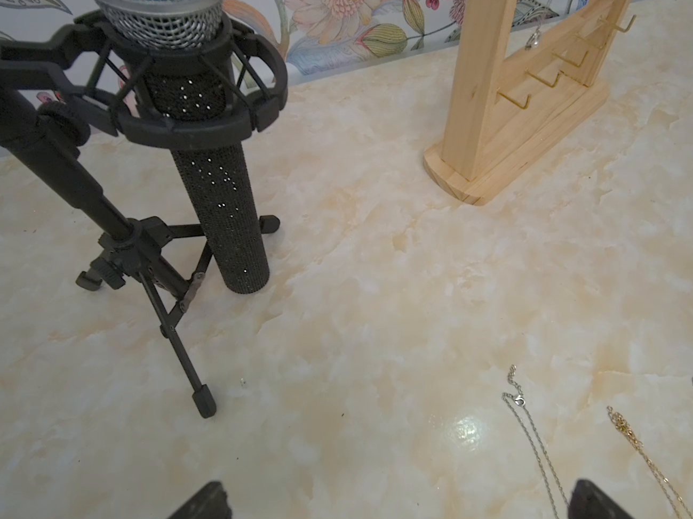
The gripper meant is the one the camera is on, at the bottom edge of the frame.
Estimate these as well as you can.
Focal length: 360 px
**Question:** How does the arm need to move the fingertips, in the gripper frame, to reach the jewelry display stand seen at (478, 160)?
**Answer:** 7.4 cm right / 4.5 cm up / 29.7 cm forward

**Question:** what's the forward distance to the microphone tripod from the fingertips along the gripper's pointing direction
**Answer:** 12.1 cm

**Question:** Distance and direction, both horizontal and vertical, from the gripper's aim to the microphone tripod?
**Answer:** 17.3 cm left / 7.2 cm up

